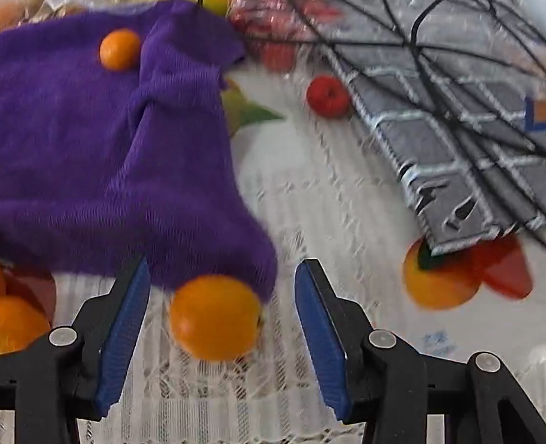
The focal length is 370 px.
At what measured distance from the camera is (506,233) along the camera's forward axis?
6.36 inches

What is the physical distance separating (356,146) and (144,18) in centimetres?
18.9

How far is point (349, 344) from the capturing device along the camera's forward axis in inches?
3.25

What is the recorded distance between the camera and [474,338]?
0.147 meters

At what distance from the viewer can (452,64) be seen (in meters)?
0.228

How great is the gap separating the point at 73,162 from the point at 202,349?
142 mm

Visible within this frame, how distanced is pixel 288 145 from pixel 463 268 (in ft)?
0.383

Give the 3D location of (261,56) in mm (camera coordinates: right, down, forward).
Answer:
(-6, -117, 245)

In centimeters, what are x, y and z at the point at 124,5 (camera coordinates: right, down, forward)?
(-11.7, -17.4, 24.4)

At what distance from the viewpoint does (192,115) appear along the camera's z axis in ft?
0.577

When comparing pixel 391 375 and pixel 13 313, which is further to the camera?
pixel 13 313

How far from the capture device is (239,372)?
143 millimetres

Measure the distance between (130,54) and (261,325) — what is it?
0.218m

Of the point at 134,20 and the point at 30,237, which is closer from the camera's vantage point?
the point at 30,237

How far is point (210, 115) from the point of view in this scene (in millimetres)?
179

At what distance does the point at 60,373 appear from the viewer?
2.53 inches

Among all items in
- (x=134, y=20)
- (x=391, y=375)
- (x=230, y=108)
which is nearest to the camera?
(x=391, y=375)

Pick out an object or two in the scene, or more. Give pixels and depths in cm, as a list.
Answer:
- loose orange (215, 325): 12.6 cm
- grey checked pack (484, 125): 19.9 cm
- small red fruit (326, 96): 21.4 cm
